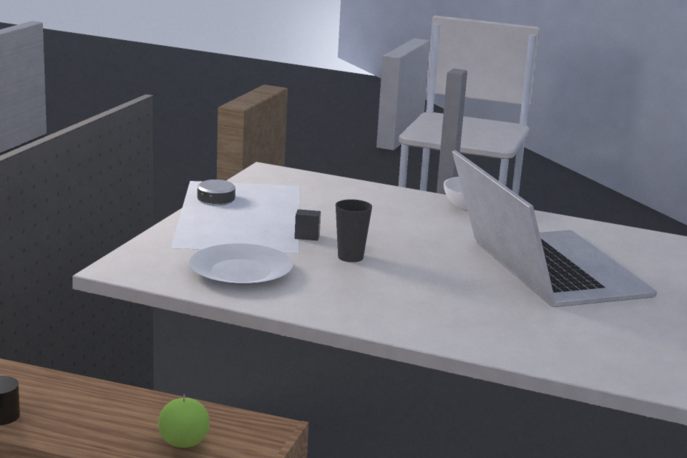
(1) So how far away from us is the laptop at 523,251 in this picture?
Options: 2.27 m | 4.00 m | 1.28 m | 0.72 m
Solution: 2.27 m
(2) How far away from the viewer does the can at 216,192 sit?
Options: 2.64 m | 5.48 m
Solution: 2.64 m
(3) Of pixel 254,265 and pixel 609,421, which lies nearer to the camera?
Options: pixel 254,265 | pixel 609,421
Solution: pixel 254,265
(4) From where the camera stands, is the cup at 352,228 or pixel 388,203 closer?
Options: pixel 388,203 | the cup at 352,228
Solution: the cup at 352,228
(5) I need to know: is pixel 33,140 nearer the camera than pixel 535,305 is?
Options: Yes | No
Solution: No
(6) From the cup at 352,228, how far is the block at 307,225?
Options: 0.10 m | 0.15 m
Solution: 0.15 m
